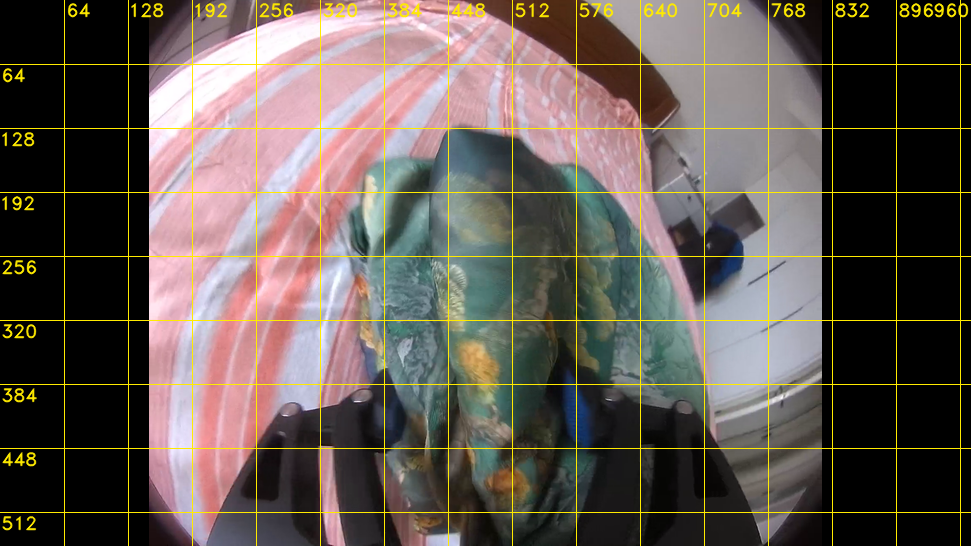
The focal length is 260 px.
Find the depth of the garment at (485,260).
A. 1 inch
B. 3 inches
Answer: B
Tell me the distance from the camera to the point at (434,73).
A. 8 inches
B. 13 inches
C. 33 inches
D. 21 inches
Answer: B
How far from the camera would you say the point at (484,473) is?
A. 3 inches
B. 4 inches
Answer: A
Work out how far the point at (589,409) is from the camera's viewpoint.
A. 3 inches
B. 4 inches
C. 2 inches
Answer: A
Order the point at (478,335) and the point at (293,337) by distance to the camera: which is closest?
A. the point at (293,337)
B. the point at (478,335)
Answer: B
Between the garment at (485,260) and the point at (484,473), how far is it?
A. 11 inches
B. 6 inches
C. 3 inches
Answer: C
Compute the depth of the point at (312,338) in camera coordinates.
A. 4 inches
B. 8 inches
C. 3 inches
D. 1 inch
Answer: A
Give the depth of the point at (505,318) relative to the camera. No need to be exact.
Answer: 3 inches
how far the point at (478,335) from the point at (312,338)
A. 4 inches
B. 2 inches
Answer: A
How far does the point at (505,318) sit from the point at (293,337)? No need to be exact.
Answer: 4 inches
